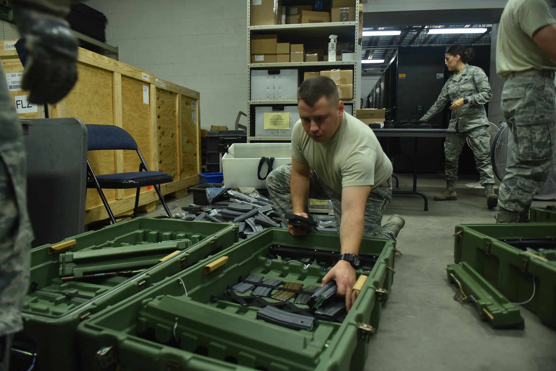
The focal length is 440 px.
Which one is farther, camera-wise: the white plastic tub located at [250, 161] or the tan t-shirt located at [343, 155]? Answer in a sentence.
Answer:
The white plastic tub is deeper.
